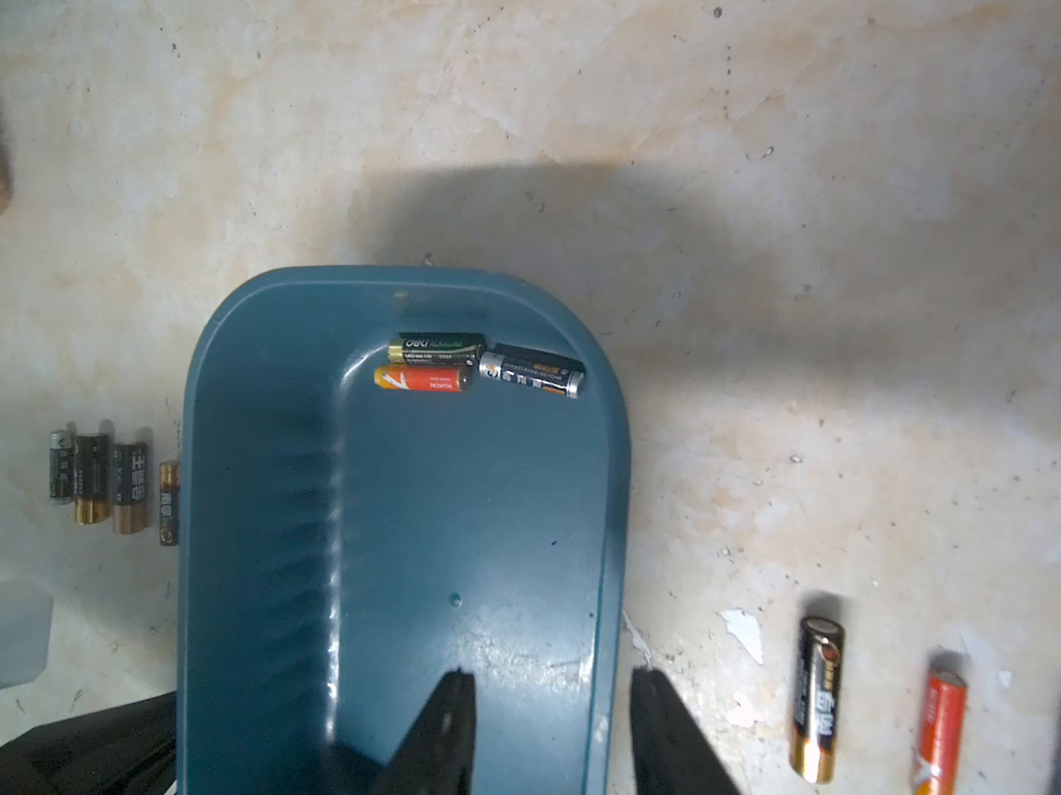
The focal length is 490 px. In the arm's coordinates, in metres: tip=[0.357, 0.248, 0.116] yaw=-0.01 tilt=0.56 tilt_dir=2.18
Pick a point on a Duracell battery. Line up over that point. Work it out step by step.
Duracell battery: pixel (129, 455)
Going straight down, the gripper lands at: (601, 618)
Error right in the picture ≈ -0.279 m
Error up in the picture ≈ 0.028 m
Picture right, in the arm's axes = (cos(yaw), sin(yaw)) = (cos(-0.01), sin(-0.01)) = (1.000, -0.010)
Picture up, in the arm's axes = (-sin(yaw), cos(yaw)) = (0.010, 1.000)
Move = error right * picture right + error up * picture up = -0.279 * (1.000, -0.010) + 0.028 * (0.010, 1.000) = (-0.279, 0.031) m
Target = tip + move = (0.357, 0.248) + (-0.279, 0.031) = (0.078, 0.279) m
Distance to move = sqrt((-0.279)^2 + 0.031^2) = 0.281 m
Already lined up (within 0.02 m)? 0.281 >= 0.02, so no
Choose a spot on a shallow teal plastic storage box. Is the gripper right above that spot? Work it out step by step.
Shallow teal plastic storage box: pixel (406, 531)
Going straight down, the gripper lands at: (601, 618)
Error right in the picture ≈ -0.101 m
Error up in the picture ≈ 0.002 m
Picture right, in the arm's axes = (cos(yaw), sin(yaw)) = (cos(-0.01), sin(-0.01)) = (1.000, -0.010)
Picture up, in the arm's axes = (-sin(yaw), cos(yaw)) = (0.010, 1.000)
Move = error right * picture right + error up * picture up = -0.101 * (1.000, -0.010) + 0.002 * (0.010, 1.000) = (-0.101, 0.003) m
Target = tip + move = (0.357, 0.248) + (-0.101, 0.003) = (0.256, 0.251) m
Distance to move = sqrt((-0.101)^2 + 0.003^2) = 0.101 m
Lined up (within 0.02 m)? 0.101 >= 0.02, so no
